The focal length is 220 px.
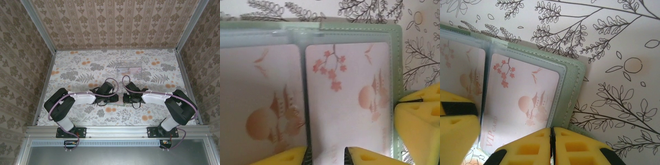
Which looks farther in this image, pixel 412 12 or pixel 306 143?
pixel 412 12

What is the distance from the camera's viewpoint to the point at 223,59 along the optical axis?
3.29 inches

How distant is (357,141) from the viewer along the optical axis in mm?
121

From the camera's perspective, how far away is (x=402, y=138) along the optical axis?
0.125m

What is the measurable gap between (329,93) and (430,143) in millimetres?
52

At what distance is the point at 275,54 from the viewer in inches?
3.73

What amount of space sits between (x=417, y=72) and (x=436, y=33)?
3.6 centimetres

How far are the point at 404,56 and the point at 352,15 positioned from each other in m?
0.050

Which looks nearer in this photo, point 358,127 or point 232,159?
point 232,159

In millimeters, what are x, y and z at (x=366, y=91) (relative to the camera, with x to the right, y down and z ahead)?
(21, 5, 126)

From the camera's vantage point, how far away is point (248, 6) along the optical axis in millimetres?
86

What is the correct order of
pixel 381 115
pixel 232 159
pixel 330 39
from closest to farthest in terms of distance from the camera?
pixel 232 159
pixel 330 39
pixel 381 115

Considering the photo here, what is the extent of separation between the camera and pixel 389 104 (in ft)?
0.442

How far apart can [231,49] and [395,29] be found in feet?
0.317

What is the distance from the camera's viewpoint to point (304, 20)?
0.100m

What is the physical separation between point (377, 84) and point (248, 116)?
7.6 cm

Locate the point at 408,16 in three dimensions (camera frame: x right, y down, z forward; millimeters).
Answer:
(51, -43, 141)

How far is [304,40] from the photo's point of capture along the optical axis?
101 millimetres

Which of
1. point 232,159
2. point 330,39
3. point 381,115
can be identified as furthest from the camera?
point 381,115

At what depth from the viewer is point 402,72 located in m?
0.142

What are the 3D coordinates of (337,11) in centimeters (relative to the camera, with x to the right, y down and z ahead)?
(0.4, -3.6, 11.0)

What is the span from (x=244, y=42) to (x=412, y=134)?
3.66 inches
